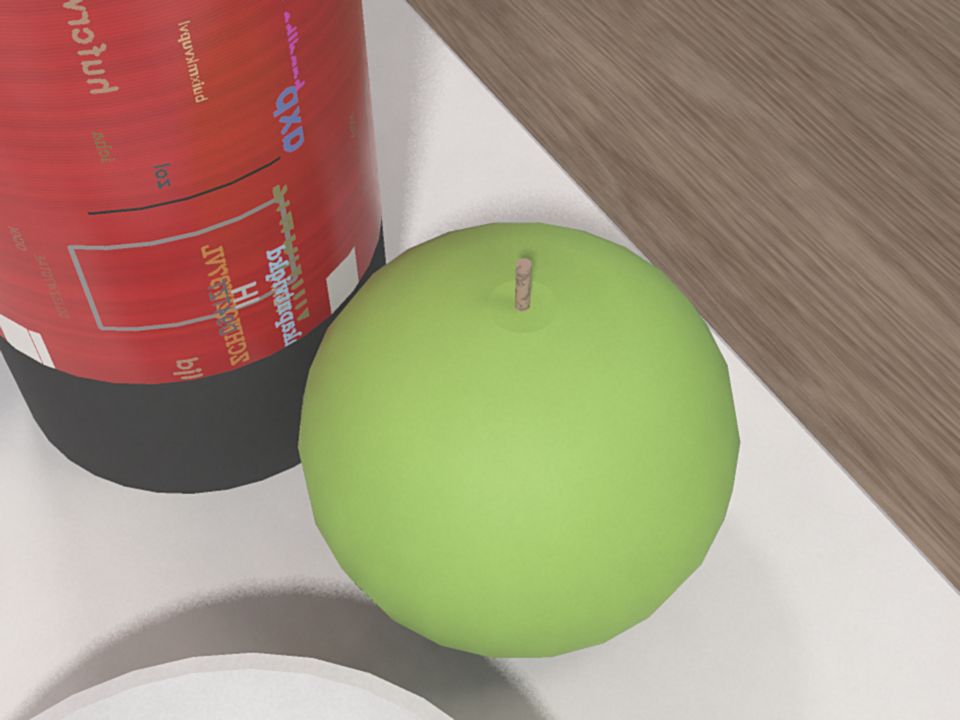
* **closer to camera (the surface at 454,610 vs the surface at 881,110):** The surface at 454,610.
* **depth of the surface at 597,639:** 220 mm.
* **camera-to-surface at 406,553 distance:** 205 mm.
